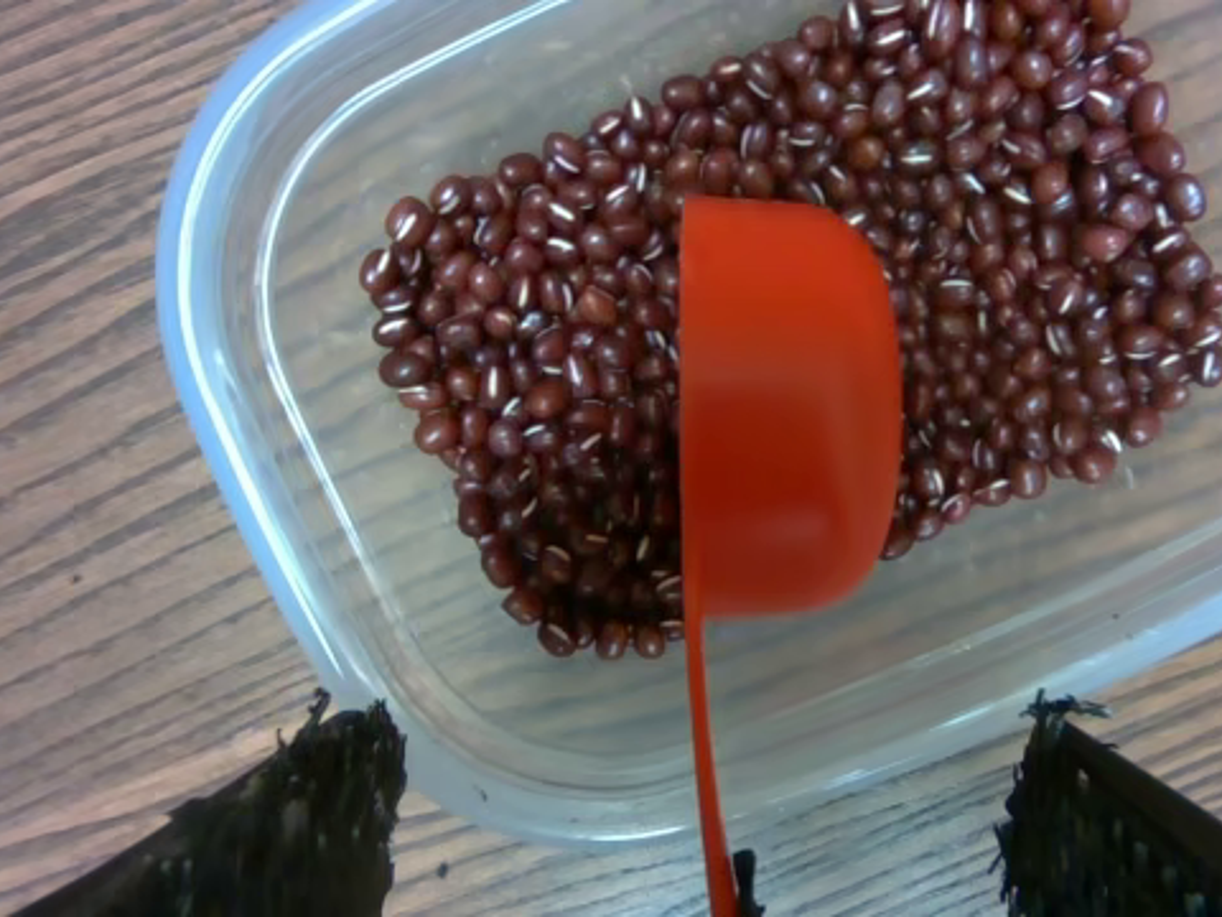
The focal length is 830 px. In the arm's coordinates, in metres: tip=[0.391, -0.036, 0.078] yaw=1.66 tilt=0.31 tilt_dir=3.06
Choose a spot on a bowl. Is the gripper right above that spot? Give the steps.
Bowl: at (388, 90)
Spot straight below the gripper: (703, 616)
Offset right in the image ~ -0.063 m
Offset up in the image ~ 0.098 m
Image right, in the arm's axes = (cos(yaw), sin(yaw)) = (cos(1.66), sin(1.66)) = (-0.089, 0.996)
Image up, in the arm's axes = (-sin(yaw), cos(yaw)) = (-0.996, -0.089)
Move = offset right * image right + offset up * image up = -0.063 * (-0.089, 0.996) + 0.098 * (-0.996, -0.089) = (-0.092, -0.071) m
Goal = tip + move = (0.391, -0.036) + (-0.092, -0.071) = (0.299, -0.107) m
Length of the move = sqrt((-0.092)**2 + (-0.071)**2) = 0.116 m
Lined up (within 0.02 m)? 0.116 >= 0.02, so no
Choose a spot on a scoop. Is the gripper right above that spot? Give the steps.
Scoop: at (790, 357)
Spot straight below the gripper: (703, 616)
Offset right in the image ~ 0.009 m
Offset up in the image ~ 0.045 m
Image right, in the arm's axes = (cos(yaw), sin(yaw)) = (cos(1.66), sin(1.66)) = (-0.089, 0.996)
Image up, in the arm's axes = (-sin(yaw), cos(yaw)) = (-0.996, -0.089)
Move = offset right * image right + offset up * image up = 0.009 * (-0.089, 0.996) + 0.045 * (-0.996, -0.089) = (-0.046, 0.005) m
Goal = tip + move = (0.391, -0.036) + (-0.046, 0.005) = (0.345, -0.031) m
Length of the move = sqrt((-0.046)**2 + 0.005**2) = 0.046 m
Lined up (within 0.02 m)? 0.046 >= 0.02, so no
